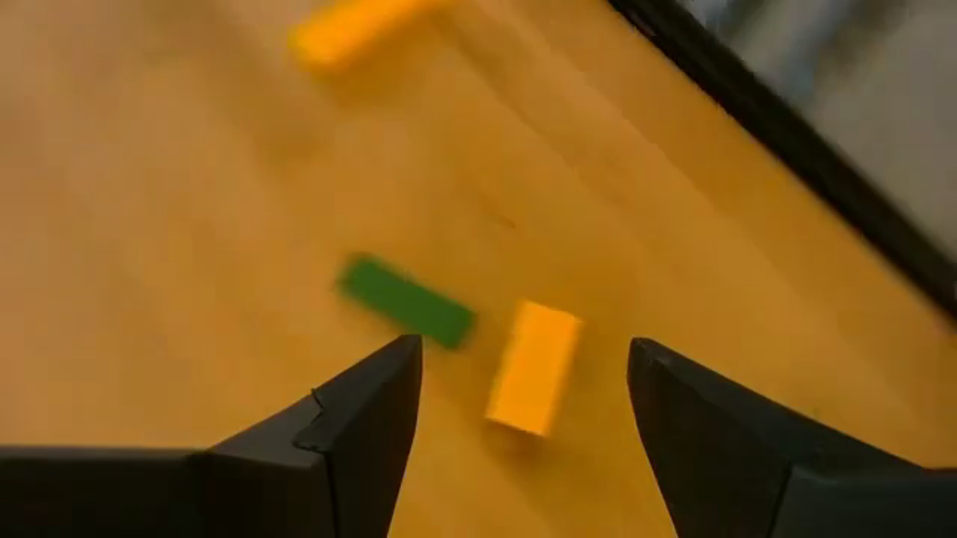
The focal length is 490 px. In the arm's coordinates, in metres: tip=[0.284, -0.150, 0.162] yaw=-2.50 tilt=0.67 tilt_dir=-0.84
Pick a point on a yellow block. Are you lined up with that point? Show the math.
Yellow block: pixel (533, 366)
Going straight down, the gripper lands at: (523, 398)
Offset right in the picture ≈ 0.005 m
Offset up in the picture ≈ 0.017 m
Picture right, in the arm's axes = (cos(yaw), sin(yaw)) = (cos(-2.50), sin(-2.50)) = (-0.801, -0.598)
Picture up, in the arm's axes = (-sin(yaw), cos(yaw)) = (0.598, -0.801)
Move = offset right · picture right + offset up · picture up = 0.005 · (-0.801, -0.598) + 0.017 · (0.598, -0.801) = (0.006, -0.017) m
Target = tip + move = (0.284, -0.150) + (0.006, -0.017) = (0.290, -0.167) m
Length of the move = √(0.006² + (-0.017)²) = 0.018 m
Lined up (within 0.02 m)? 0.018 < 0.02, so yes
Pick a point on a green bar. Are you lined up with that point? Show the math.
Green bar: pixel (404, 301)
Going straight down, the gripper lands at: (523, 398)
Offset right in the picture ≈ -0.069 m
Offset up in the picture ≈ 0.058 m
Picture right, in the arm's axes = (cos(yaw), sin(yaw)) = (cos(-2.50), sin(-2.50)) = (-0.801, -0.598)
Picture up, in the arm's axes = (-sin(yaw), cos(yaw)) = (0.598, -0.801)
Move = offset right · picture right + offset up · picture up = -0.069 · (-0.801, -0.598) + 0.058 · (0.598, -0.801) = (0.090, -0.005) m
Target = tip + move = (0.284, -0.150) + (0.090, -0.005) = (0.374, -0.155) m
Length of the move = √(0.090² + (-0.005)²) = 0.090 m
Lined up (within 0.02 m)? 0.090 ≥ 0.02, so no
